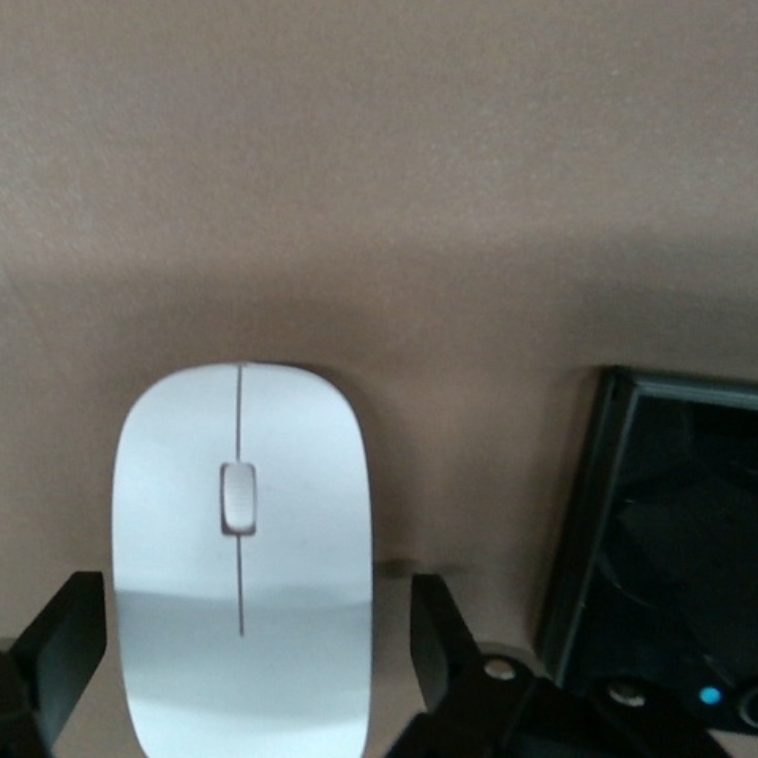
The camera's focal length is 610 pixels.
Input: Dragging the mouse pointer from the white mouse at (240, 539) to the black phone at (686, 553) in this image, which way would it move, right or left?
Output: Right.
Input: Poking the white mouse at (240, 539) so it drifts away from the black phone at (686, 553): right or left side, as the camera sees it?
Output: Right.
